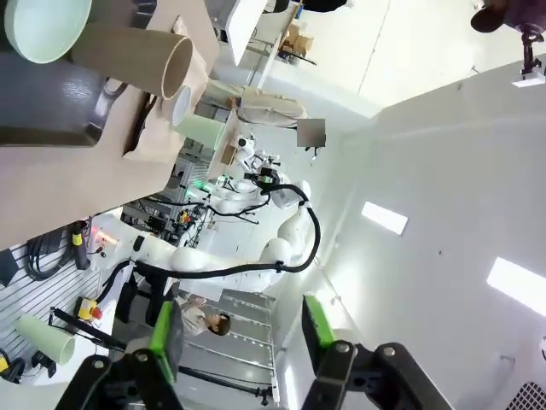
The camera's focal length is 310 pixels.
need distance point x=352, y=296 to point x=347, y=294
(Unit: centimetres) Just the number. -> 15
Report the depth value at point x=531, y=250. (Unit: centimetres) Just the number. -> 133
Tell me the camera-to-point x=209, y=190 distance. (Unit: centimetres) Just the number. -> 291
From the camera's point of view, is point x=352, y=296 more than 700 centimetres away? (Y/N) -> N
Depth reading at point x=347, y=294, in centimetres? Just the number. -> 351
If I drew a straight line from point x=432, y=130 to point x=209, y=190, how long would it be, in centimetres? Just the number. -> 241
